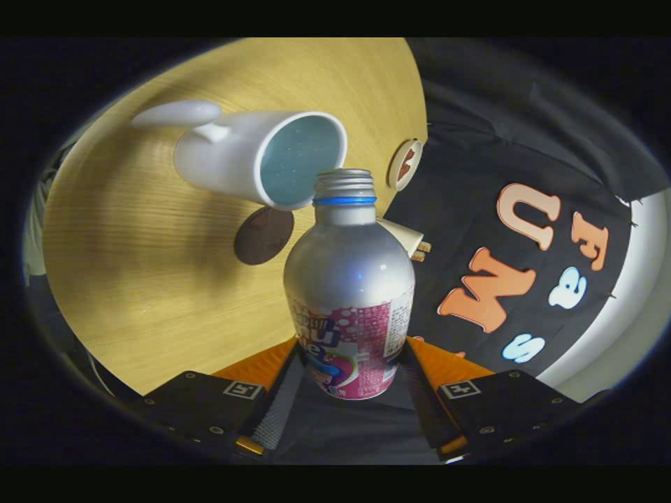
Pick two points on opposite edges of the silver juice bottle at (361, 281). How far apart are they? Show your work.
Real span ≈ 6.2 cm
Edges: (288, 299), (412, 269)
Apparent span = √((412 − 288)² + (299 − 269)²) = 128 px
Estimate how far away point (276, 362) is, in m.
0.10
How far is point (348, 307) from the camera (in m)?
0.09
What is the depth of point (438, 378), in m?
0.08
